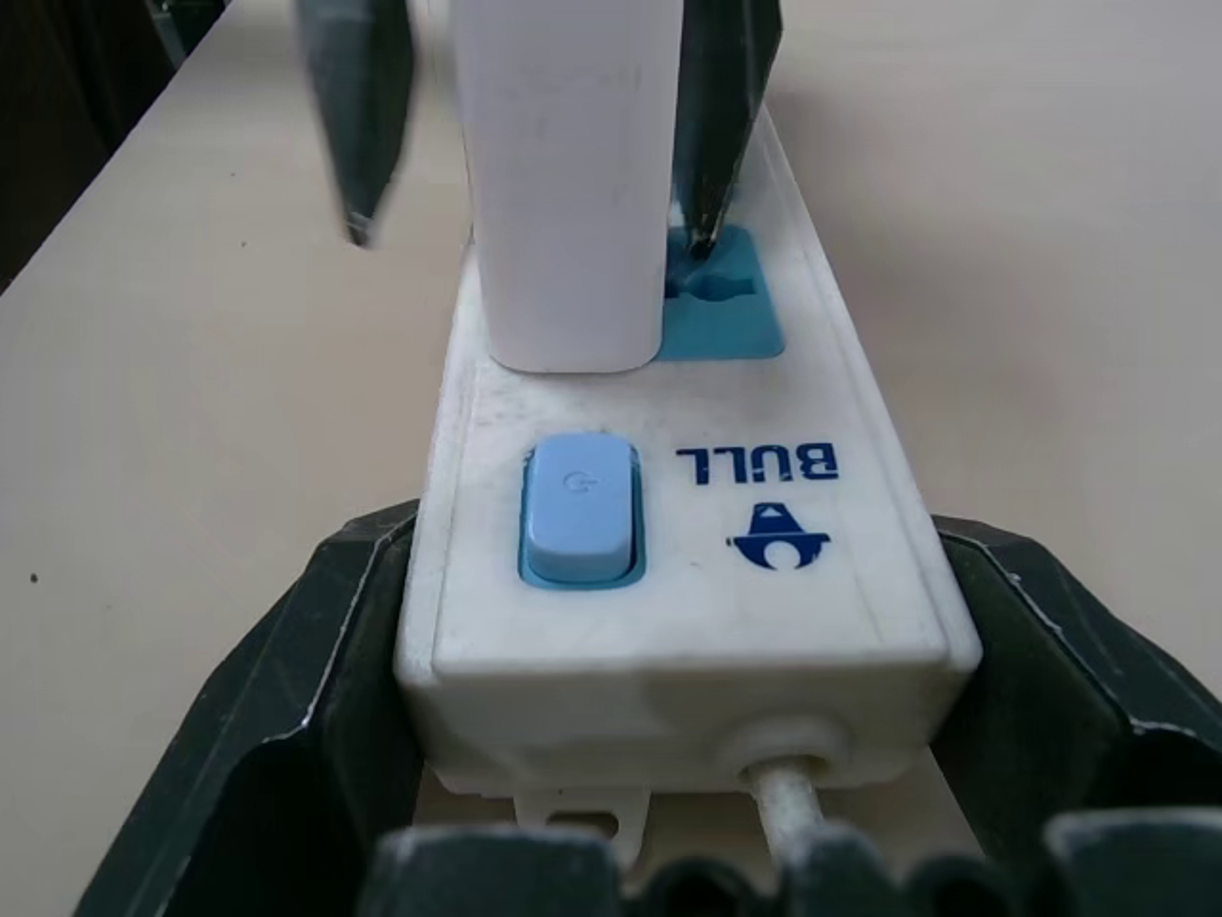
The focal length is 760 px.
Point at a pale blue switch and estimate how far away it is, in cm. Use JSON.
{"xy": [579, 476], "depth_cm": 8.0}
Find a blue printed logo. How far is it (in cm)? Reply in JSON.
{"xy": [774, 524], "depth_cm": 7.9}
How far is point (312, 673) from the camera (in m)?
0.061
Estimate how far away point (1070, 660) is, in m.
0.062
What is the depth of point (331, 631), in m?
0.065
